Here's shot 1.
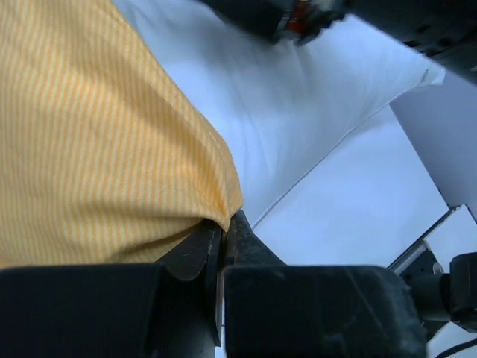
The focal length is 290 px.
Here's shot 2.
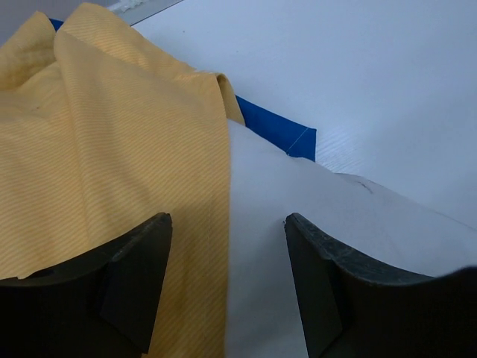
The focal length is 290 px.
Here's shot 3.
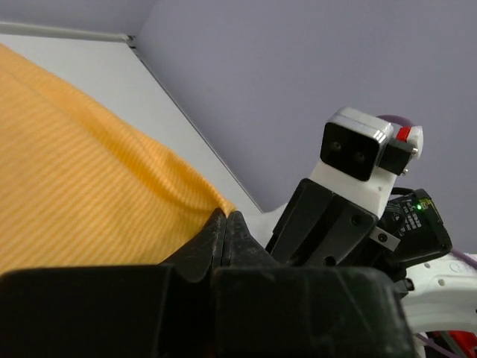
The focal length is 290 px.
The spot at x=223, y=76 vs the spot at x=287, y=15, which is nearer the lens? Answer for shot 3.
the spot at x=287, y=15
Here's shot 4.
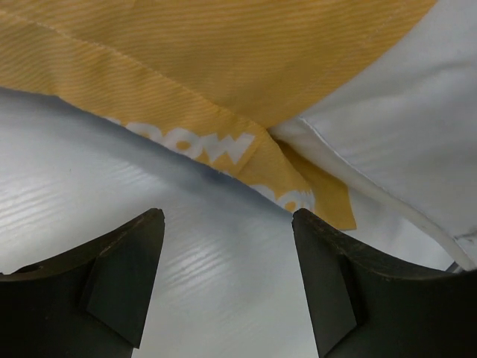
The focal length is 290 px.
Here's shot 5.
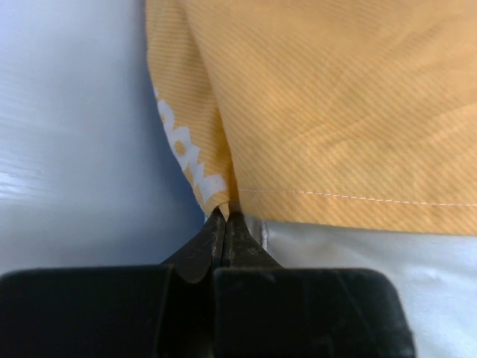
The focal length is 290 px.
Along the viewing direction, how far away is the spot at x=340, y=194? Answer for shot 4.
28 centimeters
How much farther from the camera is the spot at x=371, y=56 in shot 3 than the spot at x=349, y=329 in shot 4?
52 centimeters
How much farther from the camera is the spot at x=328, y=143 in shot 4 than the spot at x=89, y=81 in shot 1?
3 centimeters
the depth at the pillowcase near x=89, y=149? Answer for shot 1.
14 centimeters
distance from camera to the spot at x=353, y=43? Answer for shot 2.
33 centimeters
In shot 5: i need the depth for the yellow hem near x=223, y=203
13 centimeters
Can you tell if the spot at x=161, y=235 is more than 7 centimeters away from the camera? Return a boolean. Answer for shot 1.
true
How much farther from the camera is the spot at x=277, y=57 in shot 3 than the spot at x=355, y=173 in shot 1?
19 centimeters
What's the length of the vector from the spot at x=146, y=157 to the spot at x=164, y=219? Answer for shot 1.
3 centimeters
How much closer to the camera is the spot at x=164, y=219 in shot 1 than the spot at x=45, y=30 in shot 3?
45 centimeters
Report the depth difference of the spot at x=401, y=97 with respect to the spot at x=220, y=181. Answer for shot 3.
-11 centimeters
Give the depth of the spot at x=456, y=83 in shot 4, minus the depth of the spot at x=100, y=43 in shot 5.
-6 centimeters
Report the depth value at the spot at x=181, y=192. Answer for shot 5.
21 centimeters
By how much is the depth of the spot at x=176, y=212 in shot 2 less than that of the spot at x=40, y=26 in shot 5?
3 centimeters
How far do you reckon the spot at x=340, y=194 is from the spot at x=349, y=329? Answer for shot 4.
22 centimeters
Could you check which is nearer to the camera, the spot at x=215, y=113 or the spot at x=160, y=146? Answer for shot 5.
the spot at x=215, y=113
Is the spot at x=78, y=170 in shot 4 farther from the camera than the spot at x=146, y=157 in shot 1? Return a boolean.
true
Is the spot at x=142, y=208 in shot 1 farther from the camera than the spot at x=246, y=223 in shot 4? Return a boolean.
false
